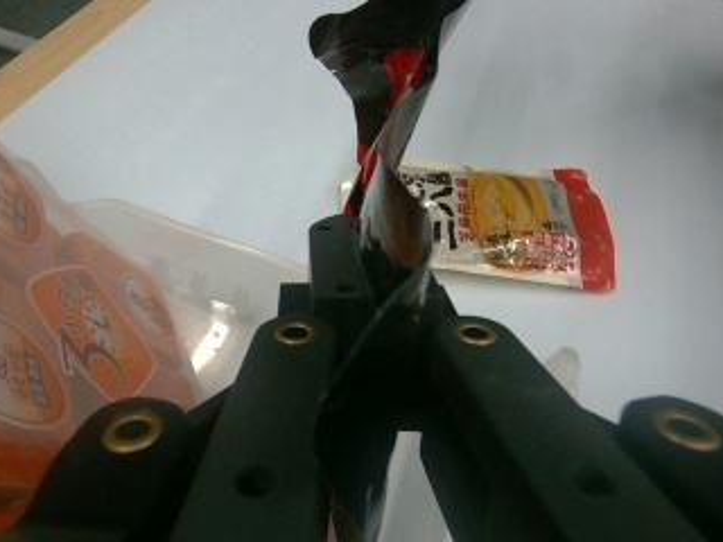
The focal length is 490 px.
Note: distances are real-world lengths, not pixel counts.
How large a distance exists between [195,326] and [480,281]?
0.538ft

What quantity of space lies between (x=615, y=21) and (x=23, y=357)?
538mm

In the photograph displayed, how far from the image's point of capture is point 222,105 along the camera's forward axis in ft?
1.18

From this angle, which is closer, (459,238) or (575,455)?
(575,455)

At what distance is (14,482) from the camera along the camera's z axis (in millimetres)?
98

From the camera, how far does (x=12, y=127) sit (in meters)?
0.33

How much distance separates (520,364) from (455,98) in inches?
13.92

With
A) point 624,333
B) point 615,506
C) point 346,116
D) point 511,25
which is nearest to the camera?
point 615,506

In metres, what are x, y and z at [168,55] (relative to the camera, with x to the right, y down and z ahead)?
(-0.159, -0.177, 0.390)

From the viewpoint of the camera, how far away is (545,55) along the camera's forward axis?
43.1cm

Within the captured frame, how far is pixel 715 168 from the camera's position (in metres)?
0.37

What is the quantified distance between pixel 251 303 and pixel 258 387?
19.4cm

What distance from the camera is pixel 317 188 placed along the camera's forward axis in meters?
0.32

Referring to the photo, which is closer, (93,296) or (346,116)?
(93,296)

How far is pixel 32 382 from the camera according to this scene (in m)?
0.12

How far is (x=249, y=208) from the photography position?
308 millimetres

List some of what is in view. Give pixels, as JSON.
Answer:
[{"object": "pouch", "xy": [389, 213]}]

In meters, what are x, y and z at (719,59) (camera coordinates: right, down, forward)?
(0.308, -0.183, 0.447)
